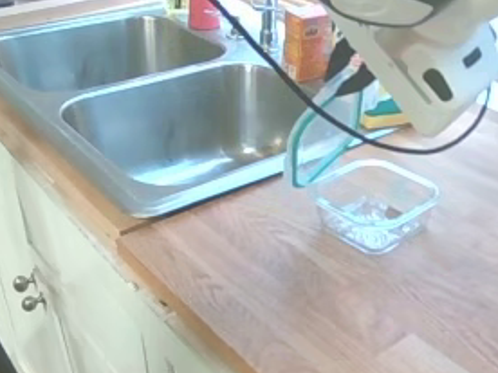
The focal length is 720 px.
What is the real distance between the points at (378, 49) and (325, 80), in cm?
12.0
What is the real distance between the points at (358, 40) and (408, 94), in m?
0.07
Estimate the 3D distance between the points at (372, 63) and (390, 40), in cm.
8.2
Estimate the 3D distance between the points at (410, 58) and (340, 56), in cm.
13.8
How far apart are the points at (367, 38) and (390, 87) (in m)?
0.05
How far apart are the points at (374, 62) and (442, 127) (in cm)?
8.8
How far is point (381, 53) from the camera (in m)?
0.63
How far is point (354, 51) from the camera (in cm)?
67.4
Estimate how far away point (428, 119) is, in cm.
64.0
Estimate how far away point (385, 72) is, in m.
0.65
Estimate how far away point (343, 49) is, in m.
0.69
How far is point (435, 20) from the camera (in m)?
0.53
